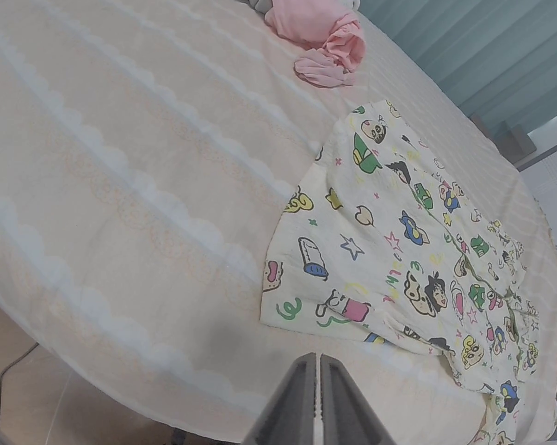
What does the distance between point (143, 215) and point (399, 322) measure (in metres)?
0.22

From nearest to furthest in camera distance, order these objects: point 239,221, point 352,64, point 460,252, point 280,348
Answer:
point 280,348
point 239,221
point 460,252
point 352,64

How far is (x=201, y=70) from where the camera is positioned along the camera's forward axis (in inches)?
9.04

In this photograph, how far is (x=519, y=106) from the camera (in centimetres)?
103.4

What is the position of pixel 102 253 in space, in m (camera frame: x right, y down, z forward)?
(-0.107, 0.017, 0.129)

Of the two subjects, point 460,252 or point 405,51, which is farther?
point 405,51

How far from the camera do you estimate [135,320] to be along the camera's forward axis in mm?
125

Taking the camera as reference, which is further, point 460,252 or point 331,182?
point 460,252

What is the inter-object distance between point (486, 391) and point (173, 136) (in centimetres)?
45.2

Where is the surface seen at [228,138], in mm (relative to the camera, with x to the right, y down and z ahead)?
(-45, -73, 205)

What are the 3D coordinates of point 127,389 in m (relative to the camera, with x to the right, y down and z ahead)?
(-0.091, 0.094, 0.111)

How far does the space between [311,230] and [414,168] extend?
0.798ft

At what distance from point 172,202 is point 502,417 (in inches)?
20.38

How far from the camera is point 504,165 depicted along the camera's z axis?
2.394 ft

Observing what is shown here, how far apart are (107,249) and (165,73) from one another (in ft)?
0.58

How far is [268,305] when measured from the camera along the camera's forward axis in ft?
0.51

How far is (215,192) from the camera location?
0.581ft

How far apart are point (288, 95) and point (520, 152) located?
66.19 inches

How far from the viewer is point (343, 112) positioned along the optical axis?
0.32 metres

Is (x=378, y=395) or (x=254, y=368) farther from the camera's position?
(x=378, y=395)

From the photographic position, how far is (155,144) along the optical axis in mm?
172

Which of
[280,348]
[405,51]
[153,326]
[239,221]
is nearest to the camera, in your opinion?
[153,326]

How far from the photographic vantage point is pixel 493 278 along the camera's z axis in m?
0.33
